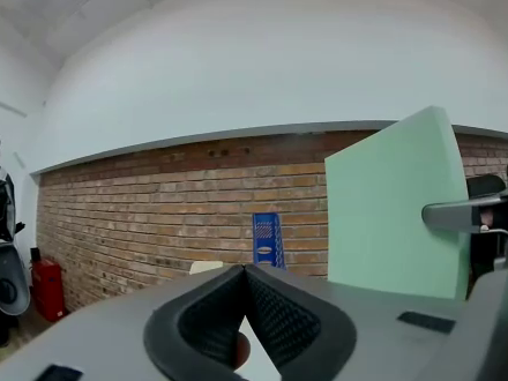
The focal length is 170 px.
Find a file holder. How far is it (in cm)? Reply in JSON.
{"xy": [268, 238], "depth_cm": 59.6}
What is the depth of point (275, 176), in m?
0.808
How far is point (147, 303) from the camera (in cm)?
5.8
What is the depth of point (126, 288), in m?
0.848
